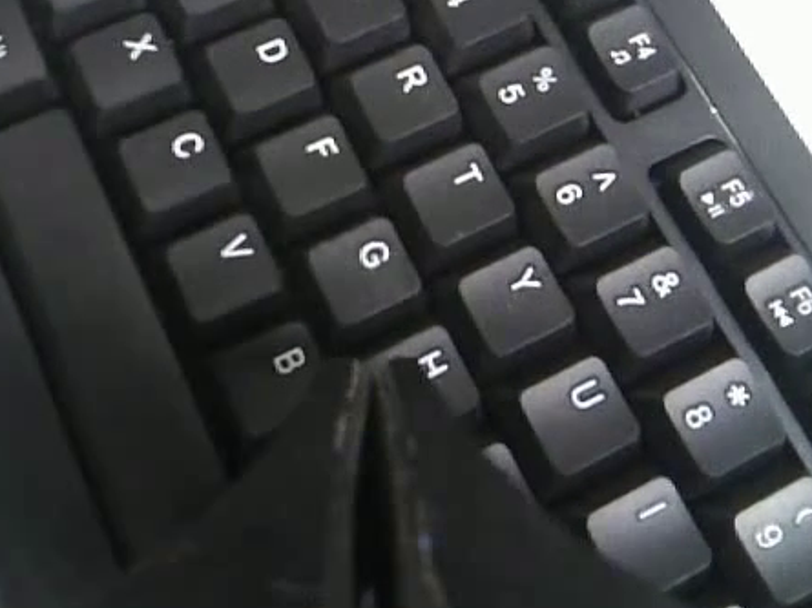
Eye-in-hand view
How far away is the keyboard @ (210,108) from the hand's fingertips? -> 2.5 inches
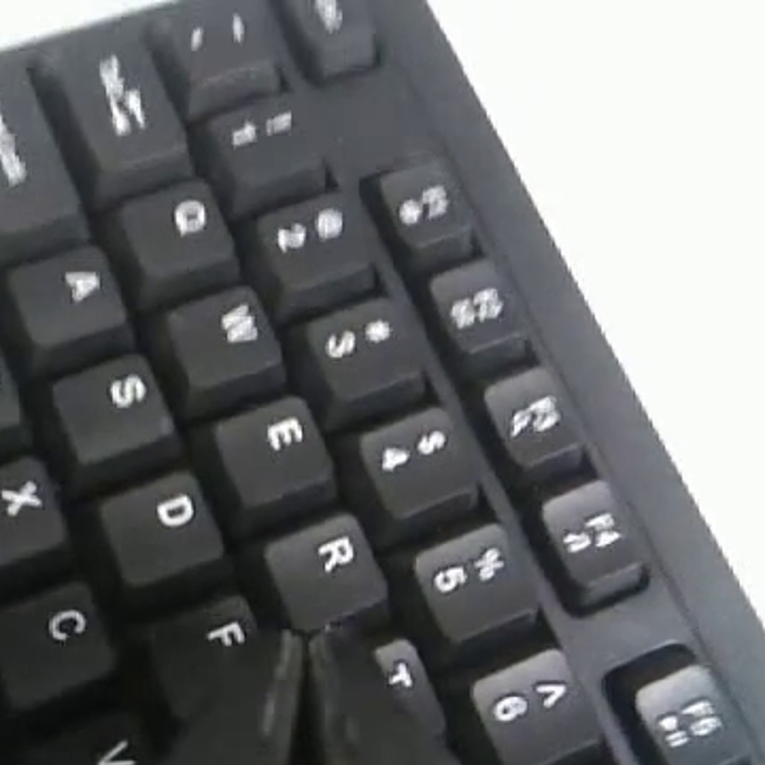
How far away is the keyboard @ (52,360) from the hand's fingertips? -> 2.7 inches
